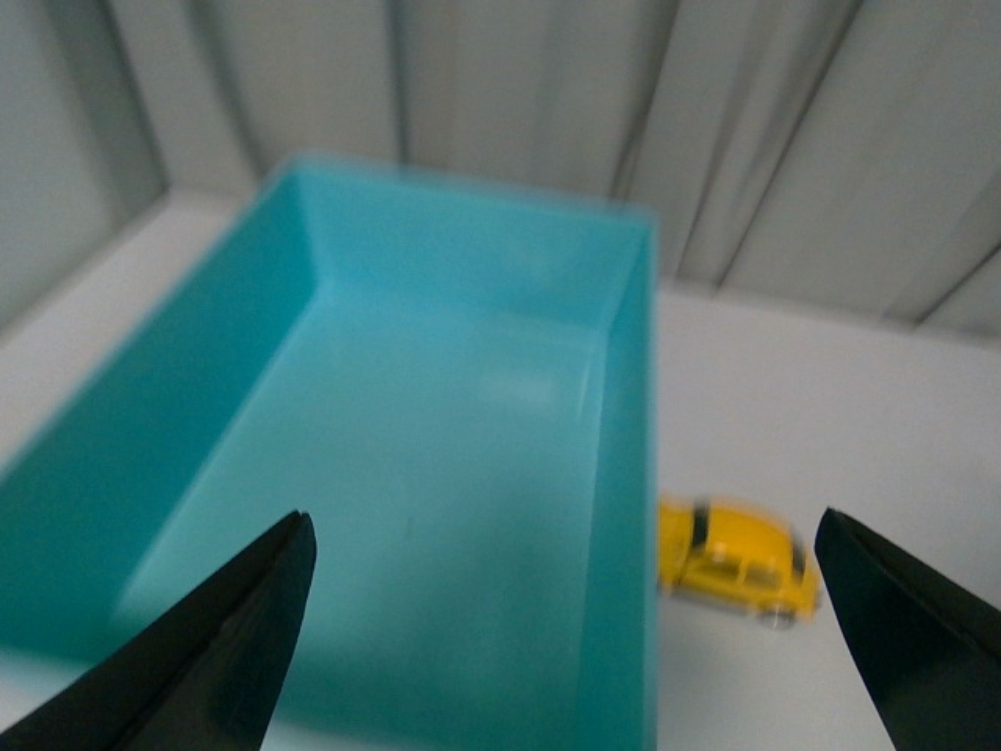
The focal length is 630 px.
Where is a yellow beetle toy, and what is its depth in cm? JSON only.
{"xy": [739, 560], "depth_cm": 29.9}
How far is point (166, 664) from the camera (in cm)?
6.6
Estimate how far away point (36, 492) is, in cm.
23.8
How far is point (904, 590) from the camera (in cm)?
8.1
